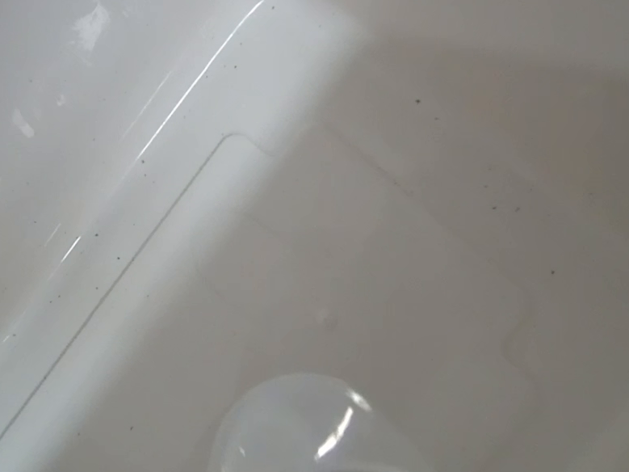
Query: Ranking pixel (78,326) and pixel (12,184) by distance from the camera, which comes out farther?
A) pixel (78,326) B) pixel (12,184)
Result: A
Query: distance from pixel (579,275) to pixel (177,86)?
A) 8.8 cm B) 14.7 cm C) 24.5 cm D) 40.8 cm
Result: B
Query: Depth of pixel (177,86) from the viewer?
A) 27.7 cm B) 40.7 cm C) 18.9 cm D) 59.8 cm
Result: C
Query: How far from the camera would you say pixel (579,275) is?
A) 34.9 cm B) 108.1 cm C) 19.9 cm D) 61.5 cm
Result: C
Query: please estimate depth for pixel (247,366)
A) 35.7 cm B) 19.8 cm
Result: B
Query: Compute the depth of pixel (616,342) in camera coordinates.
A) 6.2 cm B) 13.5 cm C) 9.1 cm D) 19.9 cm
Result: D
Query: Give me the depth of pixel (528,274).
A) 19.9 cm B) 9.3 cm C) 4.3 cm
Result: A
